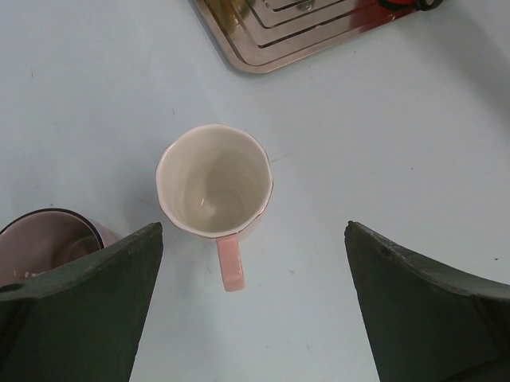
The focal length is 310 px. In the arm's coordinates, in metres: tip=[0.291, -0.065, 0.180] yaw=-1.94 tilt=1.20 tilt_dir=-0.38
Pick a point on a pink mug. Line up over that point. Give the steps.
Pink mug: pixel (213, 181)
Where the gripper would land: (252, 265)
Offset right in the image ≈ -0.038 m
Offset up in the image ≈ 0.078 m
Image right, in the arm's axes = (cos(yaw), sin(yaw)) = (cos(-1.94), sin(-1.94)) = (-0.361, -0.933)
Image up, in the arm's axes = (-sin(yaw), cos(yaw)) = (0.933, -0.361)
Move = offset right · image right + offset up · image up = -0.038 · (-0.361, -0.933) + 0.078 · (0.933, -0.361) = (0.086, 0.007) m
Target = tip + move = (0.291, -0.065) + (0.086, 0.007) = (0.377, -0.058) m
Length of the move = √(0.086² + 0.007²) = 0.086 m
Already lined up (within 0.02 m)? 0.086 ≥ 0.02, so no
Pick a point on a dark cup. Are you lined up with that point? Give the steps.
Dark cup: pixel (48, 239)
Where the gripper would land: (252, 265)
Offset right in the image ≈ -0.175 m
Offset up in the image ≈ 0.017 m
Image right, in the arm's axes = (cos(yaw), sin(yaw)) = (cos(-1.94), sin(-1.94)) = (-0.361, -0.933)
Image up, in the arm's axes = (-sin(yaw), cos(yaw)) = (0.933, -0.361)
Move = offset right · image right + offset up · image up = -0.175 · (-0.361, -0.933) + 0.017 · (0.933, -0.361) = (0.079, 0.157) m
Target = tip + move = (0.291, -0.065) + (0.079, 0.157) = (0.370, 0.092) m
Length of the move = √(0.079² + 0.157²) = 0.176 m
Lined up (within 0.02 m)? 0.176 ≥ 0.02, so no
